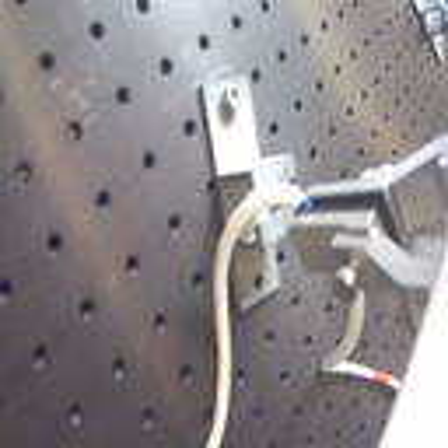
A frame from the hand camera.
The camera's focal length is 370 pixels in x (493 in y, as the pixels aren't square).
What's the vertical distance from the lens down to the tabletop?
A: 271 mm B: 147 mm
B
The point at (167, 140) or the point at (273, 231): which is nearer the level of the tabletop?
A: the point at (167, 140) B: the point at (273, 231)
A
